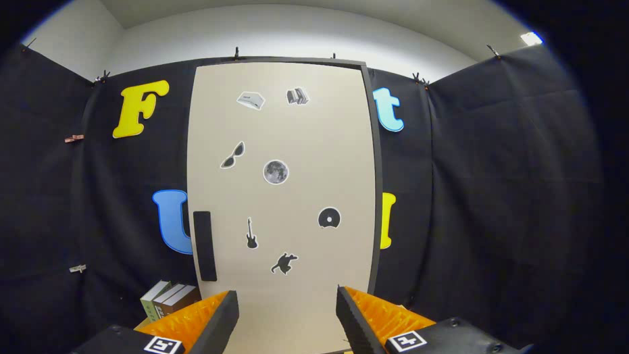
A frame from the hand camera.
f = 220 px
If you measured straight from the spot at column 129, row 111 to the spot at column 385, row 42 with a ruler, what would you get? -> 159.3 centimeters
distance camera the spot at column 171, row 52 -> 82.1 centimeters
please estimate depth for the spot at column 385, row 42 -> 122.2 centimeters
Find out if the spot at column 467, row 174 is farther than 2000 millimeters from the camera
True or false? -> false
